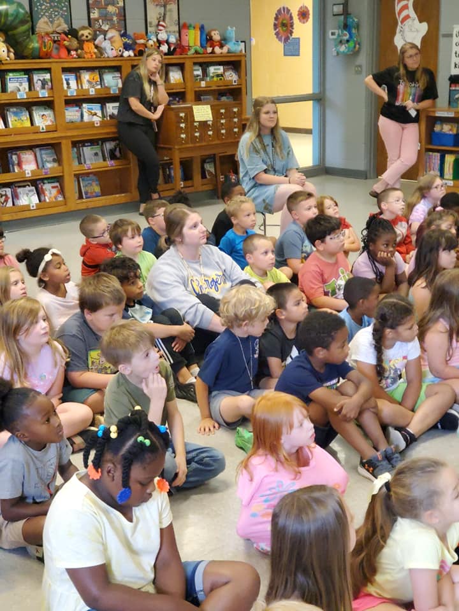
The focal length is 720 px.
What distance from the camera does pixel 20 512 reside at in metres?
2.12

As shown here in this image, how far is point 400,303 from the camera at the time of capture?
8.99 ft

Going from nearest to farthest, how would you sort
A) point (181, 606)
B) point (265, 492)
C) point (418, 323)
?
1. point (181, 606)
2. point (265, 492)
3. point (418, 323)

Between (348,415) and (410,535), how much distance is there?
85cm

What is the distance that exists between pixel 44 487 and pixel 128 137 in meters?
5.09

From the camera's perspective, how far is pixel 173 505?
2.46m

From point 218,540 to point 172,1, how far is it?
6180 millimetres

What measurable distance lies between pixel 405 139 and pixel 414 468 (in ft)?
18.5

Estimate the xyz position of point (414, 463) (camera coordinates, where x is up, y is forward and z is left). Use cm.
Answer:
(-38, 175, -45)

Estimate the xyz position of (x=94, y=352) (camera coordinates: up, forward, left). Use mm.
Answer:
(-193, 2945, 548)

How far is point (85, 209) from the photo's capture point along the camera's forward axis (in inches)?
277

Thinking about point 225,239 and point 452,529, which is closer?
point 452,529

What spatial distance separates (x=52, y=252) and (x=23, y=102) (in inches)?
144

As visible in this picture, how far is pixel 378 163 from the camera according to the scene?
8.59 meters

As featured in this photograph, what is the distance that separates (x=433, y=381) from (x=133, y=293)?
1357mm

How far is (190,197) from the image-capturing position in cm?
762

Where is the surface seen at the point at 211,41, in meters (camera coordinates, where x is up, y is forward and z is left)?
(2.73, 7.47, 0.19)

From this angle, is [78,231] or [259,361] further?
[78,231]

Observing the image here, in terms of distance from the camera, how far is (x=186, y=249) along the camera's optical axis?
11.7ft

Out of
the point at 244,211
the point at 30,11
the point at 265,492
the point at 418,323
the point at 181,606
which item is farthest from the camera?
the point at 30,11

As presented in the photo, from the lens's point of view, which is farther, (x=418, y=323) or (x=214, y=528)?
(x=418, y=323)

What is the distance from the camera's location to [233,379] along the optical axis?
294 centimetres

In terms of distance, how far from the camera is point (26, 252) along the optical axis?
3.51 m
